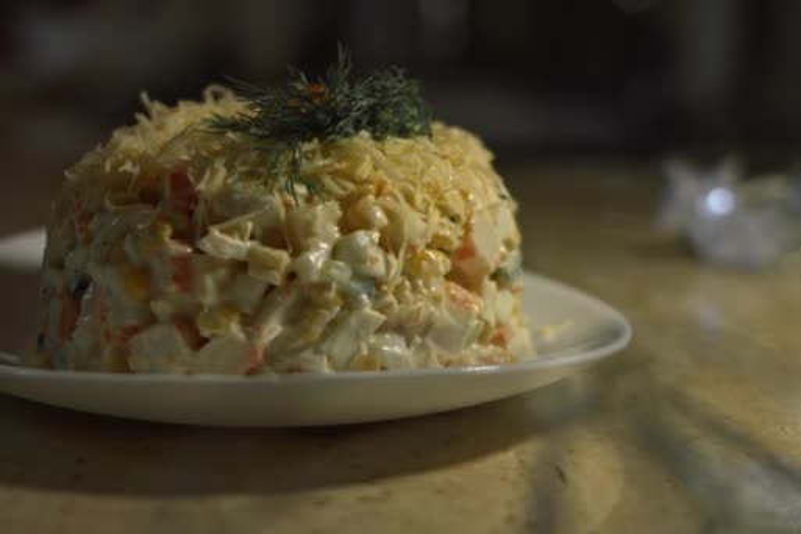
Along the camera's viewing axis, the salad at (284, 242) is 43.8 centimeters out.
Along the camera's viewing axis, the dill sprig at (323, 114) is 45.9 centimeters out.
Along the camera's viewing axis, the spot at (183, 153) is 44.2 centimeters out.
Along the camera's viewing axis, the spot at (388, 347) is 44.7 centimeters out.
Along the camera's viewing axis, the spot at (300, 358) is 43.5 centimeters out.
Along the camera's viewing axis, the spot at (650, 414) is 49.0 centimeters out.
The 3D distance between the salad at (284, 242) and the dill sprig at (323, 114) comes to 4.4 centimeters.
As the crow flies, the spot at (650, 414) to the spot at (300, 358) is 12.0 centimeters.
